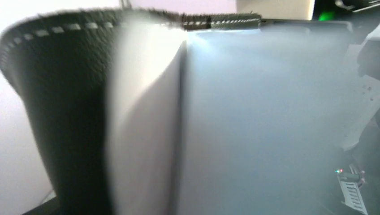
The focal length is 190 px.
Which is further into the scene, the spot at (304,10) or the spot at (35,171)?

spot at (35,171)

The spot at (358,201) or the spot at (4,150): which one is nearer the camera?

spot at (4,150)

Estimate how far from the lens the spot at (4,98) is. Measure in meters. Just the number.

0.427

